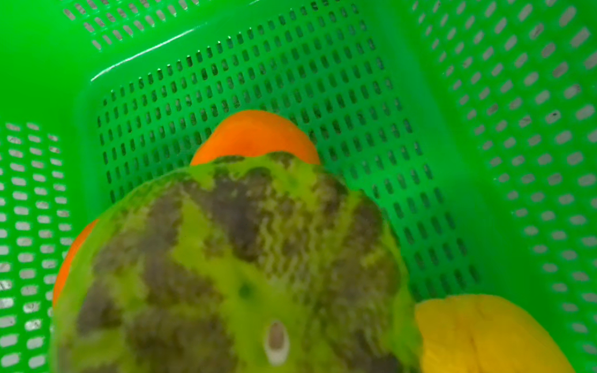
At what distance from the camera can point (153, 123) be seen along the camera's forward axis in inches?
8.54

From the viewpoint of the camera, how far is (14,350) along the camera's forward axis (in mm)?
152

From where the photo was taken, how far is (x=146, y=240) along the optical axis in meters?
0.065

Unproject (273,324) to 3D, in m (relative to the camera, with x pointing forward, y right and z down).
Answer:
(0.066, -0.005, 0.021)

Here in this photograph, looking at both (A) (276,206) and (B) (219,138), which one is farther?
(B) (219,138)

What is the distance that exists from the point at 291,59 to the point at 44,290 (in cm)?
16.8

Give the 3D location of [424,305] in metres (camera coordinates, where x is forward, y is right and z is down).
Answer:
(0.150, 0.044, 0.039)

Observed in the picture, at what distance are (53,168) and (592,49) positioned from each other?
23.4 cm

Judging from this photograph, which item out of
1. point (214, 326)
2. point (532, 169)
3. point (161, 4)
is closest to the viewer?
point (214, 326)

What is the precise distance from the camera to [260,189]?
73 millimetres

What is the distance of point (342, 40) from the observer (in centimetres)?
21.5

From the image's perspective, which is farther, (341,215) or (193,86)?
(193,86)

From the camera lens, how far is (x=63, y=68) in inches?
8.05

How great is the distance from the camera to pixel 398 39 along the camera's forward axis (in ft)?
0.688

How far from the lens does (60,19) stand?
0.187 meters

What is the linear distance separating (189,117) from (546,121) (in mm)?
165

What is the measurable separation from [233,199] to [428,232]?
145 mm

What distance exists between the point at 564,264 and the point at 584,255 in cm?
1.0

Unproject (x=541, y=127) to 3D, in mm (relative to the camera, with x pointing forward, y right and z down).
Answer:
(152, 86, -21)

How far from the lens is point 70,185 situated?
0.204 m

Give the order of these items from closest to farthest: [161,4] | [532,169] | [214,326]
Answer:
[214,326] → [532,169] → [161,4]

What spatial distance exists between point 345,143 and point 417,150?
35mm

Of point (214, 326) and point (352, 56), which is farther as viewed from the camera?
point (352, 56)
